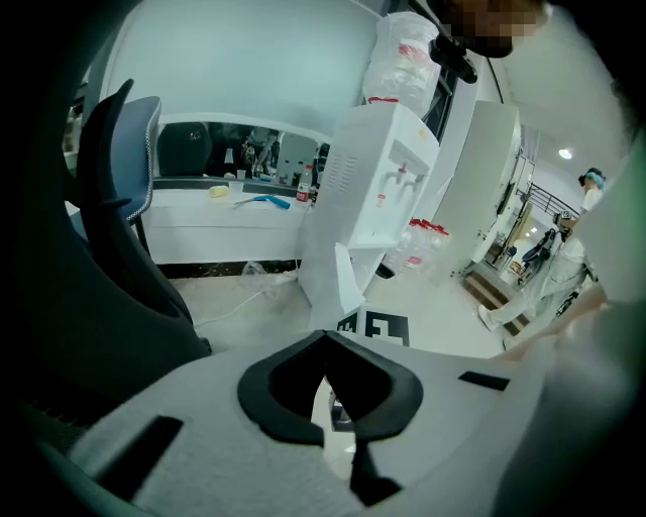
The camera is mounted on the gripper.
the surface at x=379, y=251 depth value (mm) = 690
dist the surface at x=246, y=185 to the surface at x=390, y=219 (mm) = 794
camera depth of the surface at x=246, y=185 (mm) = 791
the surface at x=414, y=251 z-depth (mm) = 1006
